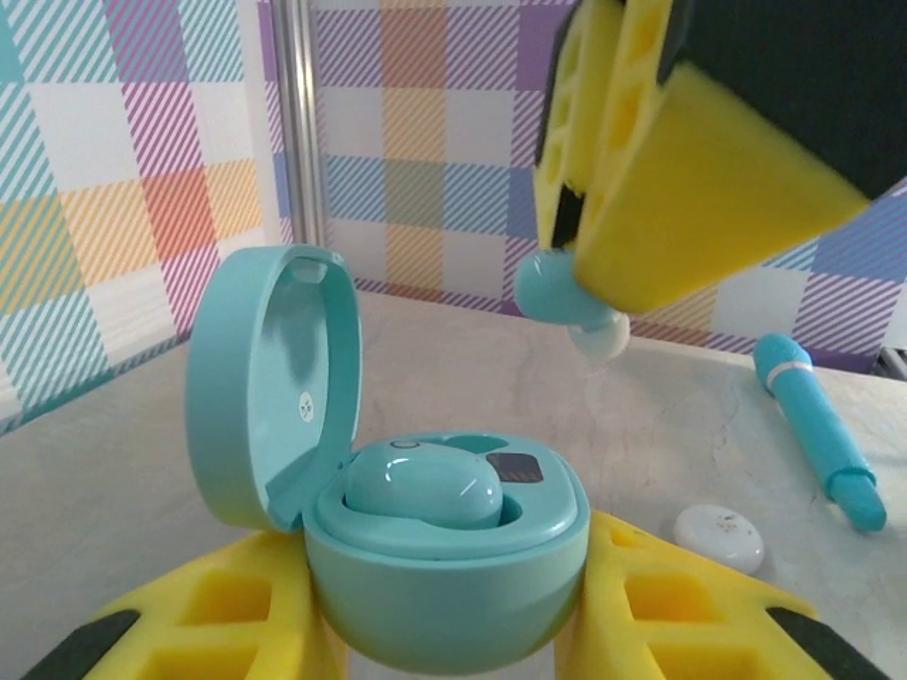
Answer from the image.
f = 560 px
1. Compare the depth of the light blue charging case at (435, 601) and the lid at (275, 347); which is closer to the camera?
The light blue charging case is nearer the lens.
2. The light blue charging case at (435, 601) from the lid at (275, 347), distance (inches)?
The distance is about 1.8 in.
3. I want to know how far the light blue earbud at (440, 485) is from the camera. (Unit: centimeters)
About 6.8 cm from the camera.
